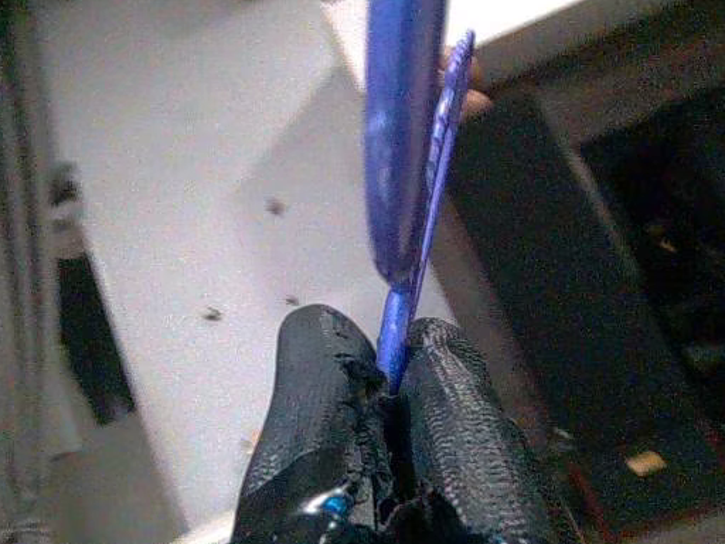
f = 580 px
1. Q: distance between the surface at column 351, row 364 and the surface at column 466, row 350? Don't use digits.
two centimetres
2. Depth of the surface at column 351, row 391 from the viewer? Don't use digits.
seven centimetres
3. What's the 3D distance the surface at column 312, row 333 to the surface at column 405, row 411? Don't use digits.
two centimetres
4. Is the surface at column 466, row 350 further back in the scene than the surface at column 305, row 439?
yep
5. Find the distance between the surface at column 351, row 391 and the surface at column 305, row 439. Don't use digits.
one centimetre
6. Range to the surface at column 351, row 364? Don't use digits.
eight centimetres
7. So which is further, the surface at column 296, row 463 or the surface at column 312, row 333?
the surface at column 312, row 333
